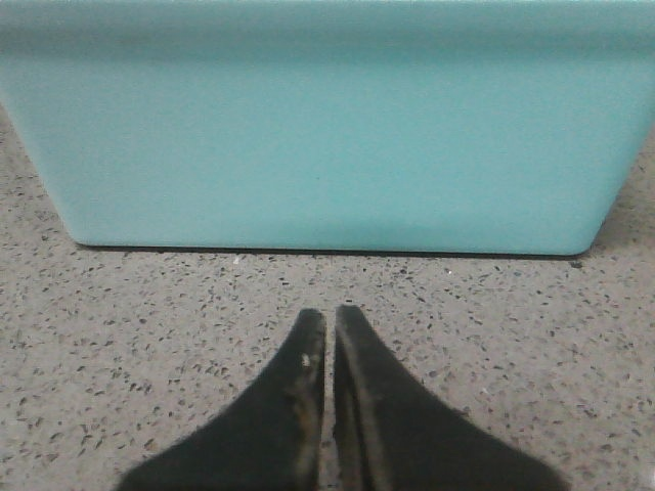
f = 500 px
The spot at <232, 114> — depth? No need to be exact.

Roughly 0.17 meters

What is the depth value of the spot at <52, 414>? No need to be exact.

Roughly 0.15 meters

depth of the spot at <103, 394>
No need to be exact.

Roughly 0.16 meters

Which is the more faraway one, the spot at <287, 344> or the spot at <476, 323>?

The spot at <476, 323>

Along the viewing direction, how far away is the spot at <259, 76>? No need to be exact.

Roughly 0.16 meters

For this image, determine the depth of the spot at <483, 39>. No need to be exact.

Roughly 0.15 meters

Please give distance of the spot at <287, 344> from the spot at <476, 323>. No need to be exact.

Roughly 0.11 meters

